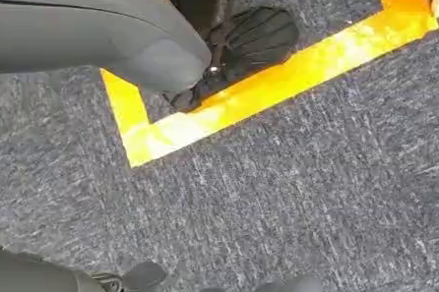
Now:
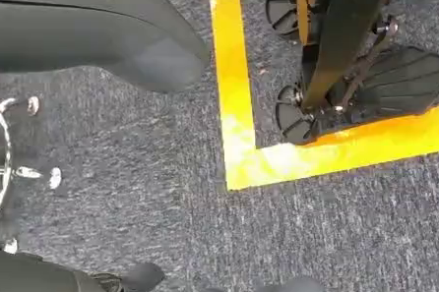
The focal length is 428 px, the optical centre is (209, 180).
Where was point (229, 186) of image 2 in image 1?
[132, 164]
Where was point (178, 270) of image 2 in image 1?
[101, 256]
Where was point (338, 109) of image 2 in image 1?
[213, 70]
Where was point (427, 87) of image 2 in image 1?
[283, 38]
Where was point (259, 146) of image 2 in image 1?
[152, 121]
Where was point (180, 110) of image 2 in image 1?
[70, 104]
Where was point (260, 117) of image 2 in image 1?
[147, 95]
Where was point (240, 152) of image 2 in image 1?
[136, 131]
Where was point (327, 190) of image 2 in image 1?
[220, 146]
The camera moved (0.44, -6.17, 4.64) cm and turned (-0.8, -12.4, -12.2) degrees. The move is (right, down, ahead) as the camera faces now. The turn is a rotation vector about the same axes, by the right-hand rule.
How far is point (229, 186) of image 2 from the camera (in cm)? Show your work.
Same point in image 1: (132, 164)
Lens distortion: small
Without the rotation = (132, 164) rotated by (0.8, 12.4, 12.2) degrees = (230, 152)
Disparity in y = 152 − 186 = -34 px
Pixels from centre = 152 − 180 = -28 px
Depth = (focal length × move down − pixels from centre × move ahead) ÷ disparity = (428 × (-6.17) − (-28) × 4.64) ÷ (-34) = (-2640.76 − (-129.92)) ÷ (-34) = -2510.84 ÷ (-34) = 73.8 cm
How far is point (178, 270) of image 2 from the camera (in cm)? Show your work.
Same point in image 1: (101, 256)
Lens distortion: small
Without the rotation = (101, 256) rotated by (0.8, 12.4, 12.2) degrees = (183, 233)
Disparity in y = 233 − 270 = -37 px
Pixels from centre = 233 − 180 = 53 px
Depth = (focal length × move down − pixels from centre × move ahead) ÷ disparity = (428 × (-6.17) − 53 × 4.64) ÷ (-37) = (-2640.76 − 245.92) ÷ (-37) = -2886.68 ÷ (-37) = 78.0 cm
